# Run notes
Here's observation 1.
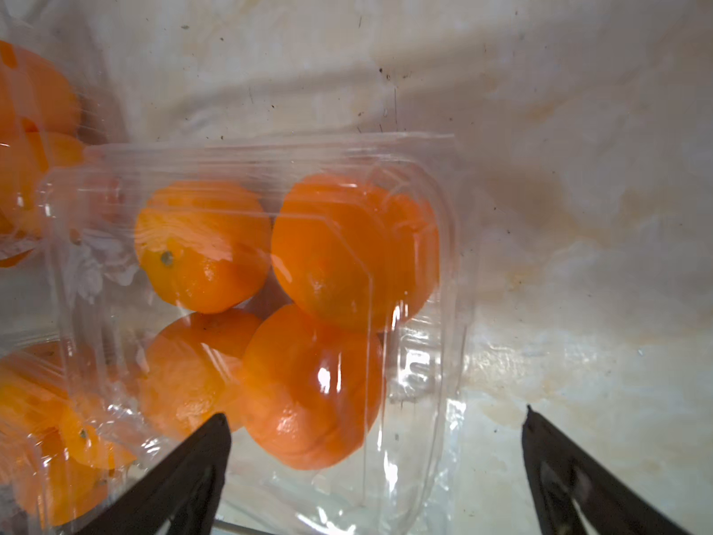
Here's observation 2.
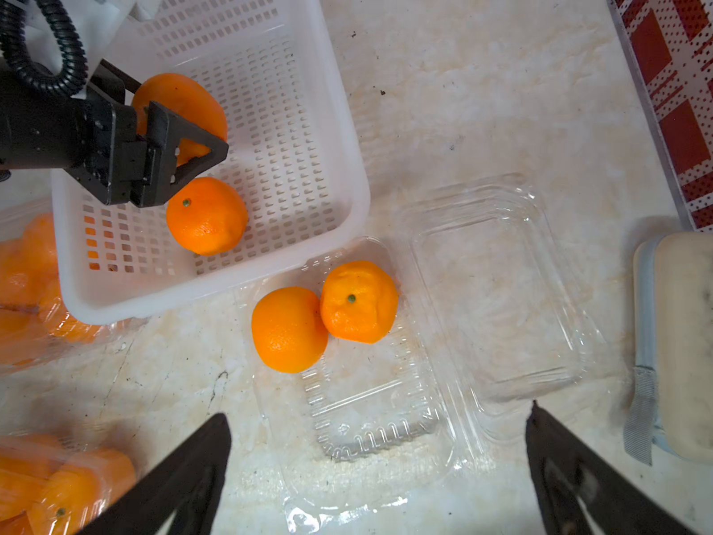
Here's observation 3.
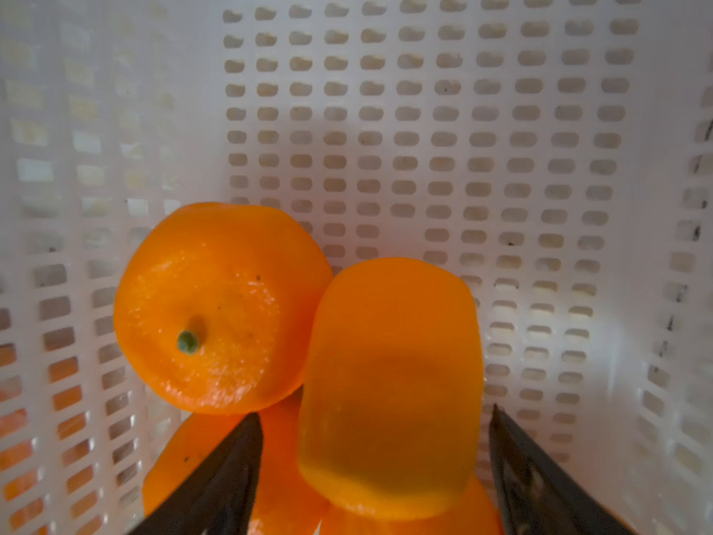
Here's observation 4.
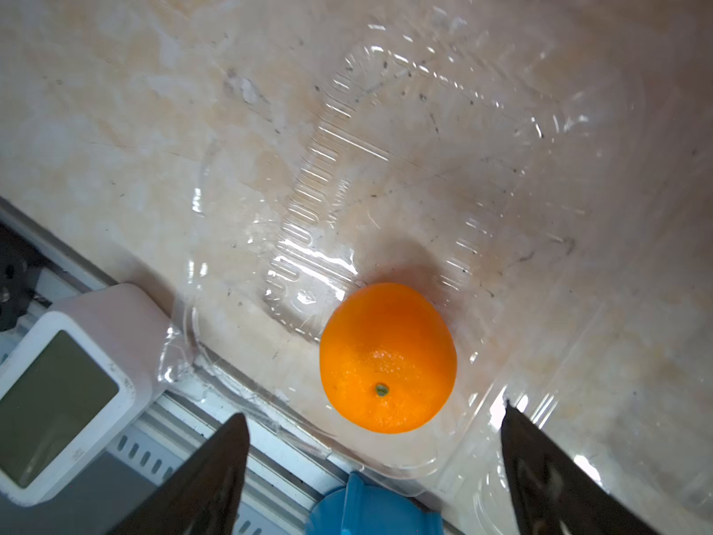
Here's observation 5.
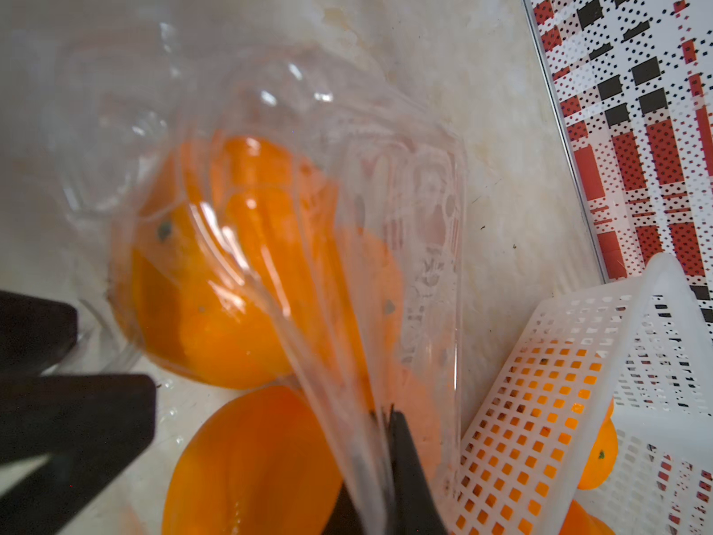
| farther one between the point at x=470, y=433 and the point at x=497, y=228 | The point at x=497, y=228 |
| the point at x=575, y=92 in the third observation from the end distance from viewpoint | 12 centimetres |
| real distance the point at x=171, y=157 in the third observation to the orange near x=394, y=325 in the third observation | 13 centimetres |
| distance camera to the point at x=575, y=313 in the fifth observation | 25 centimetres |
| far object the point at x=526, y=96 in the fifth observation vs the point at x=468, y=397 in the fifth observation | The point at x=526, y=96 in the fifth observation |
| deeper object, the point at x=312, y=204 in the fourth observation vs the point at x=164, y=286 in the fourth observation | The point at x=164, y=286 in the fourth observation |
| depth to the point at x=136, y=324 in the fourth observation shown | 20 centimetres |
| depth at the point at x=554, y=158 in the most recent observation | 33 centimetres |
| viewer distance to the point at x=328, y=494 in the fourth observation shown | 24 centimetres |
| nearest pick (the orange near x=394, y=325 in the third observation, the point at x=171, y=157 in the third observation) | The orange near x=394, y=325 in the third observation |
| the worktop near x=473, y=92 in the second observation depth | 35 centimetres |
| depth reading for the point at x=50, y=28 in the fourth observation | 19 centimetres |
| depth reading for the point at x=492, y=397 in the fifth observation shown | 26 centimetres |
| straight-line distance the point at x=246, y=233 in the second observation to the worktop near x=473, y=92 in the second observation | 32 centimetres |
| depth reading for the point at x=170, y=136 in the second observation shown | 22 centimetres |
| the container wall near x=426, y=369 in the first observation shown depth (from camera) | 18 centimetres |
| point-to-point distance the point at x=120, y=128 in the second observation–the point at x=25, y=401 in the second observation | 37 centimetres |
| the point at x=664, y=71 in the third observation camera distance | 11 centimetres |
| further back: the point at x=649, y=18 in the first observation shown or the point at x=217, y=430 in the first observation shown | The point at x=649, y=18 in the first observation shown |
